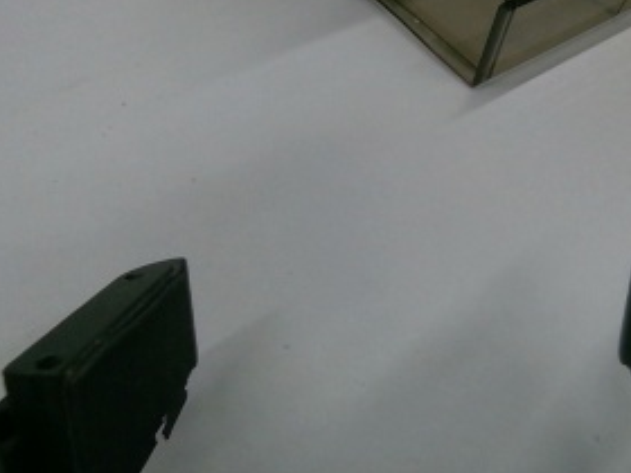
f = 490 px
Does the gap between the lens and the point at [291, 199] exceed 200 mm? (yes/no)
No
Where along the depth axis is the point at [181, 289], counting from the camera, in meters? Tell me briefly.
From the lens, the point at [181, 289] is about 0.085 m away.
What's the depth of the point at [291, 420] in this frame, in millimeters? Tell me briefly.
The point at [291, 420] appears at a camera distance of 107 mm.
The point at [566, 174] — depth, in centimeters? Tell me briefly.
Measured from the camera, the point at [566, 174] is 14.4 cm away.
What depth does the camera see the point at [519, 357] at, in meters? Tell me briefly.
The distance from the camera to the point at [519, 357] is 0.113 m.
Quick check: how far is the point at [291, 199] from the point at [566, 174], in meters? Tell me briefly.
distance from the point at [291, 199] to the point at [566, 174] is roughly 0.084 m
